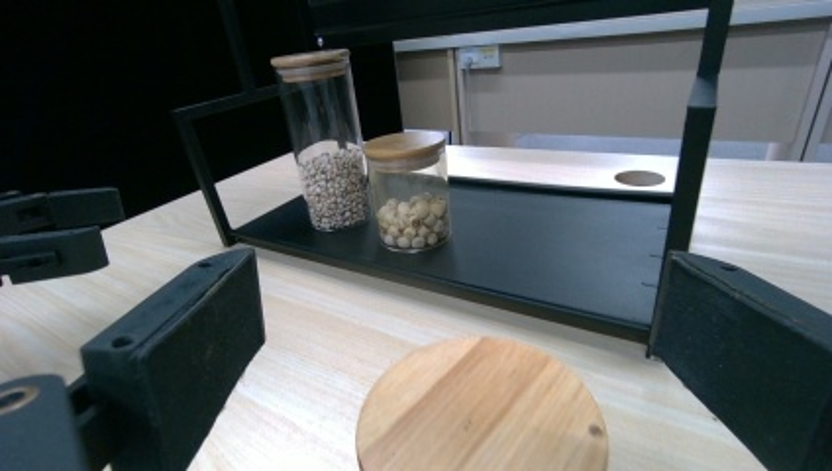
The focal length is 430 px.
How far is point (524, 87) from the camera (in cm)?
190.2
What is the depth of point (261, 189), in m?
0.621
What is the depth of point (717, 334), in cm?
7.8
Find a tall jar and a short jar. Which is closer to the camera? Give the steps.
Tall jar: pixel (328, 148), depth ≈ 40.1 cm
Short jar: pixel (409, 197), depth ≈ 35.4 cm
Depths: 35.4 < 40.1
Closer to the camera: short jar
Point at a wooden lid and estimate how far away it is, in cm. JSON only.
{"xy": [481, 407], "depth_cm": 15.4}
